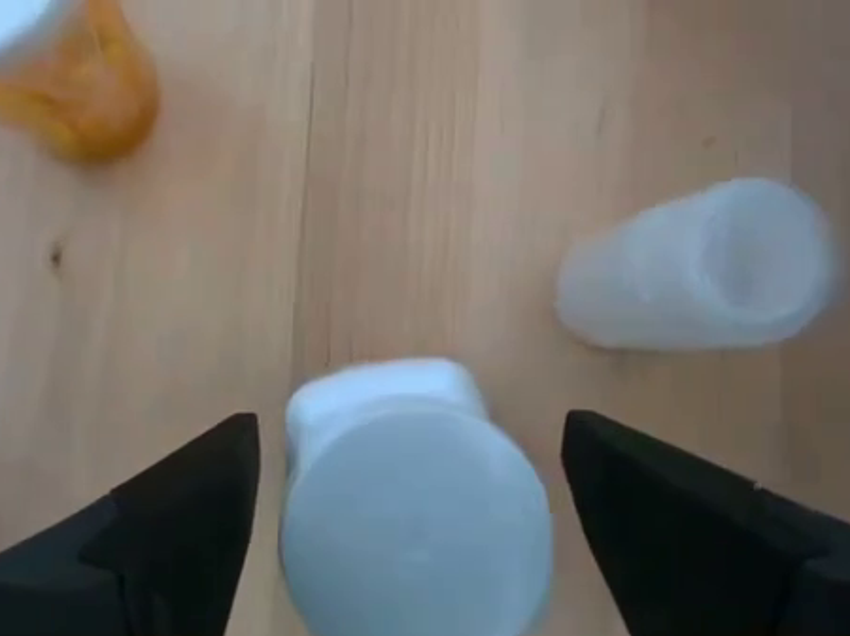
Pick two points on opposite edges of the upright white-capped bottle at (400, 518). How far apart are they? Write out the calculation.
Physical size ≈ 3.6 cm
Edge pixels: (282, 518), (550, 518)
Apparent size = 550 − 282 = 268 px
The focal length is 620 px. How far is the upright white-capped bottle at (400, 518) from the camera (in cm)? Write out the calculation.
Depth = focal length × physical size ÷ apparent size = 620 × 3.6 ÷ 268 = 8.3 cm
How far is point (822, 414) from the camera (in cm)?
17.5
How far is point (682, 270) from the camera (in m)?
0.115
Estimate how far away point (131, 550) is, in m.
0.061
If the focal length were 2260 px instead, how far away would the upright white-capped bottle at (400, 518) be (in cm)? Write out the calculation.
Depth = focal length × physical size ÷ apparent size = 2260 × 3.6 ÷ 268 = 30.4 cm
